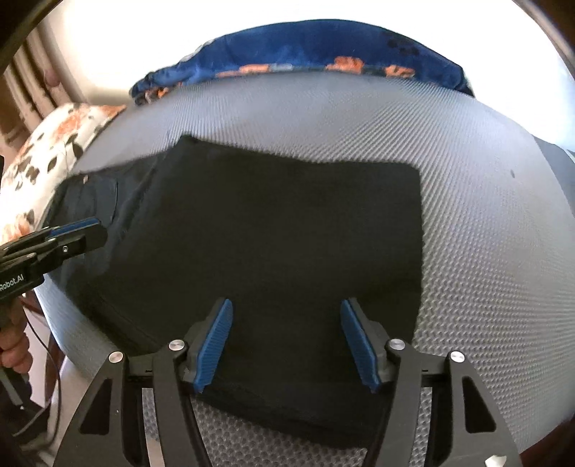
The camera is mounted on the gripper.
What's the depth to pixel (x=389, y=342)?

0.074 m.

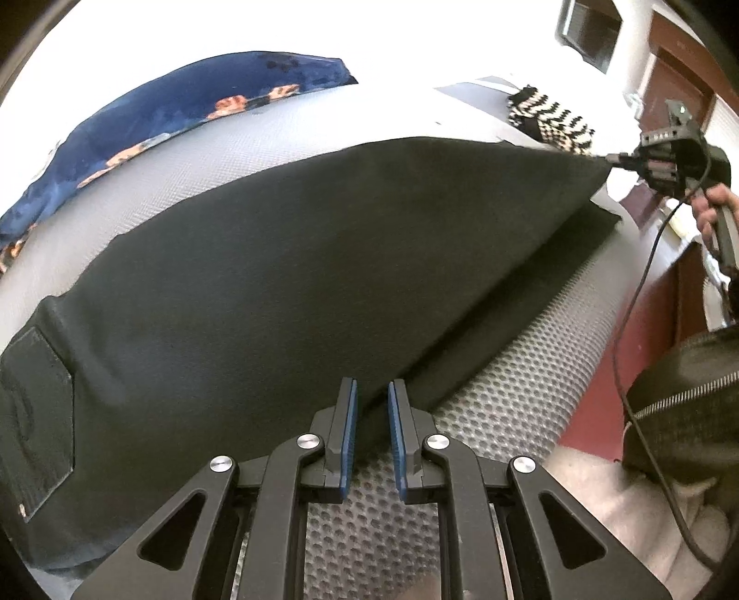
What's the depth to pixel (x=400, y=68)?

0.521 m.

